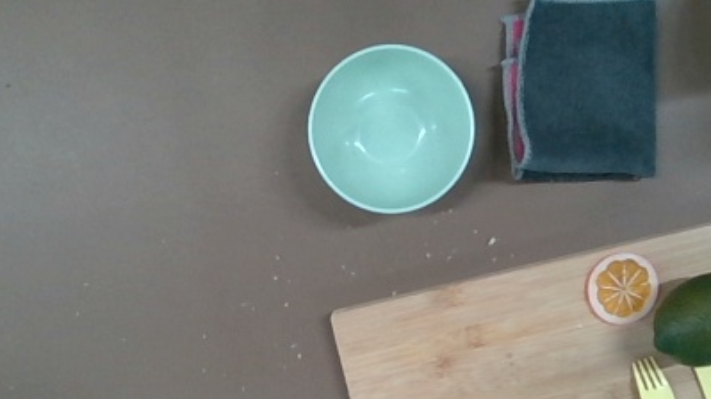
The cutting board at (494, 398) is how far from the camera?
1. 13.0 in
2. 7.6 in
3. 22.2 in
3
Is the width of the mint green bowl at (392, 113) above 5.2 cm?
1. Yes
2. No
1
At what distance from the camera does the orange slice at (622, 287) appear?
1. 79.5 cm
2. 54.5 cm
2
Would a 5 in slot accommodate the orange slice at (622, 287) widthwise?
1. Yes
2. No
1
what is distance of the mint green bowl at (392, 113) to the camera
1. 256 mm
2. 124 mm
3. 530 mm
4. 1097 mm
3
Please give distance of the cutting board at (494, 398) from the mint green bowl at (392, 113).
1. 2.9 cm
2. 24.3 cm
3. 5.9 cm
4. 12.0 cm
2
